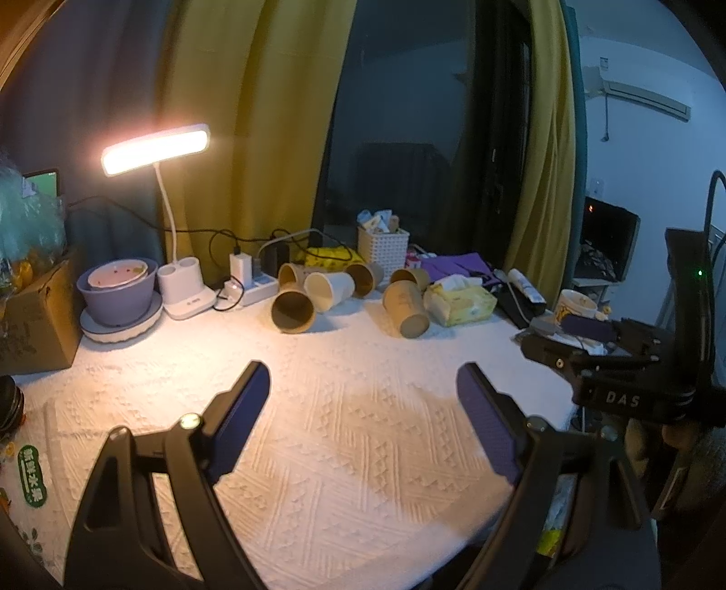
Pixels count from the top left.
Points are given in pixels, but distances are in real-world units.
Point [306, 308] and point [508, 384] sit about 13 in from each other.
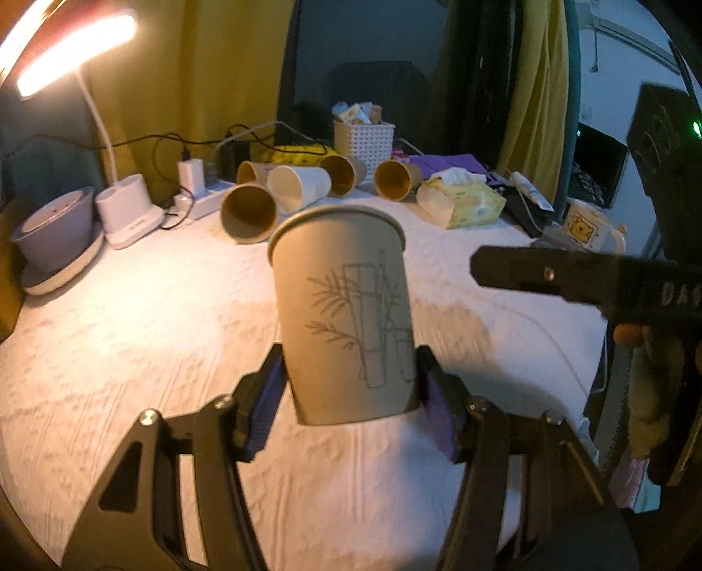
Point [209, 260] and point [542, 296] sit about 16 in from each other.
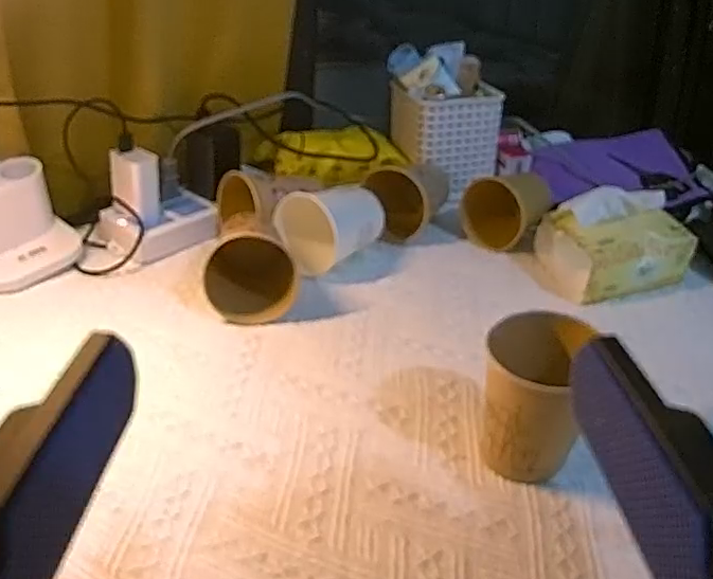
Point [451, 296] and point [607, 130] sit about 35 in from each other.
